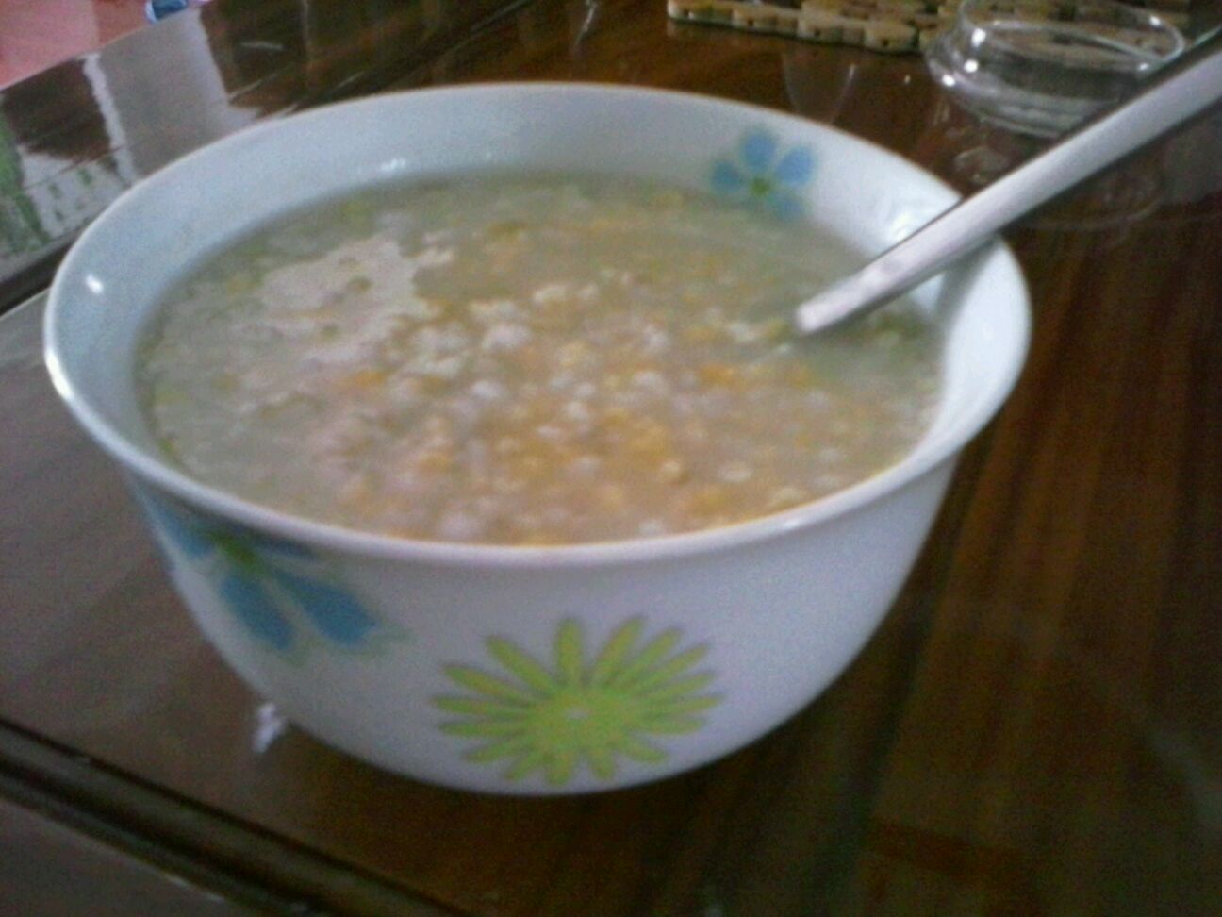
[request] How far does the rice porridge lie from the point of view of this shot?
[reply] 28.1 cm
[request] Tell me which of the bowl rim and the spot at <1041, 457> sits nearer to the lens.
[reply] The bowl rim
[request] When you look at this picture and think about how far things are from the camera, which would you say is nearer, the spot at <1115, 280> or the spot at <402, 586>?
[reply] The spot at <402, 586>
[request] Where along the depth axis is the spot at <454, 716>, counting from the camera?
[reply] 21.6 cm
[request] Tell me how far it is between the spot at <402, 586> and the rice porridge near <528, 366>.
[reply] 8.6 cm
[request] How far is it from the bowl rim near <504, 550> over to the spot at <454, 716>?
[reply] 2.9 cm
